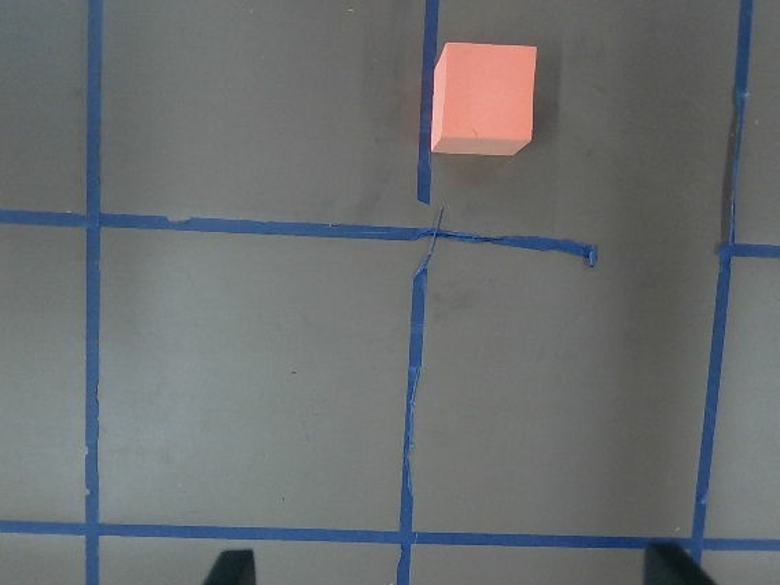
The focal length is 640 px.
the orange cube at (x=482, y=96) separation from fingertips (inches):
13.2
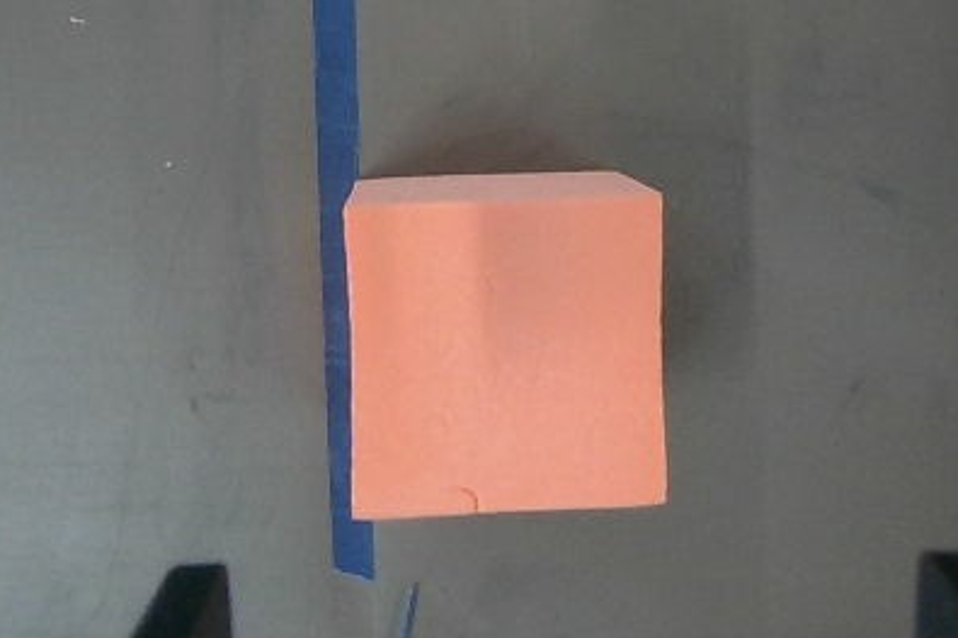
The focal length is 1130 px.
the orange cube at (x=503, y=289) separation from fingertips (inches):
2.5
